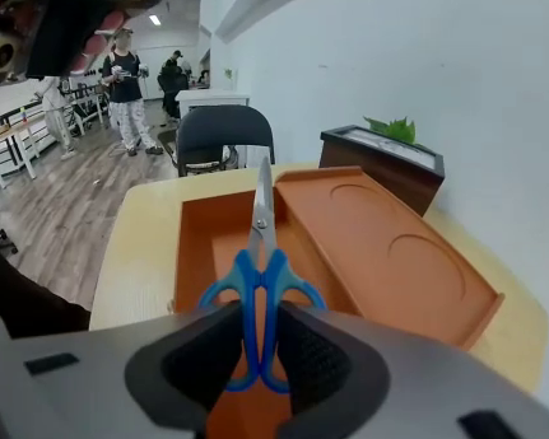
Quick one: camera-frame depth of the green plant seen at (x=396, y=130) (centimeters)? 39.1 centimetres
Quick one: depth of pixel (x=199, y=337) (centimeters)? 6.7 centimetres
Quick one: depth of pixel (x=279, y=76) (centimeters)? 93.5 centimetres
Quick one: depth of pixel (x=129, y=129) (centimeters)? 190.9 centimetres
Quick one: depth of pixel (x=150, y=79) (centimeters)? 354.4 centimetres
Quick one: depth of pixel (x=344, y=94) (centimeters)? 56.3 centimetres
